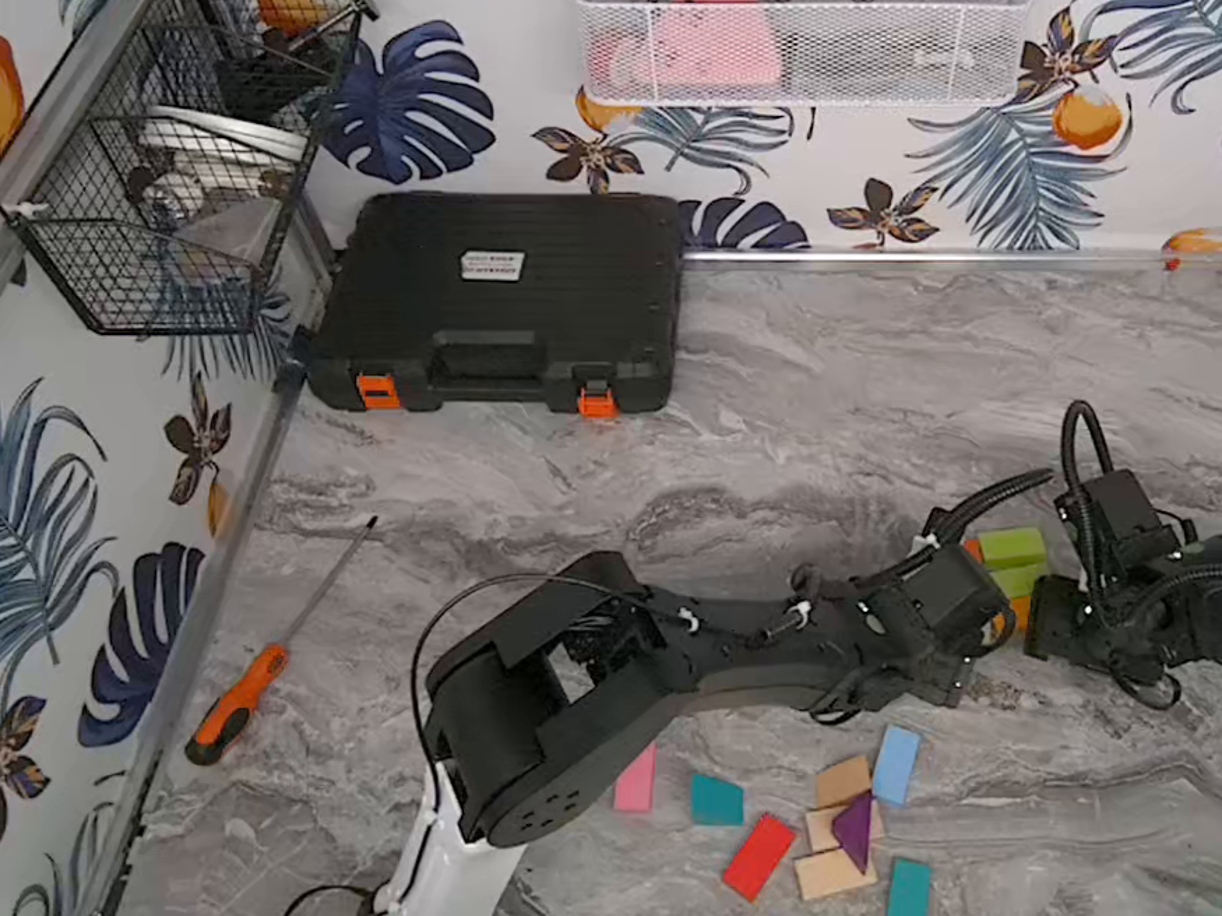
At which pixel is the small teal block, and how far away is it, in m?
(717, 800), 0.857 m
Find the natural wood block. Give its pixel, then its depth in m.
(827, 873), 0.811 m
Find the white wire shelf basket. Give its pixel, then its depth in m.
(943, 11), 0.863 m
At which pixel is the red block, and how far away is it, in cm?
(756, 859), 82.3 cm
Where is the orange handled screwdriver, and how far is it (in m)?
(218, 729), 0.865 m
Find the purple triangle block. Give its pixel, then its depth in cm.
(852, 823), 80.9 cm
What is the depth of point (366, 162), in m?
1.190
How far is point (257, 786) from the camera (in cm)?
86.0
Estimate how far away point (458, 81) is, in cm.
109.5
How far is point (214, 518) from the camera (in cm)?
106.2
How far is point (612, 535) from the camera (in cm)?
101.2
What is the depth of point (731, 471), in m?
1.059
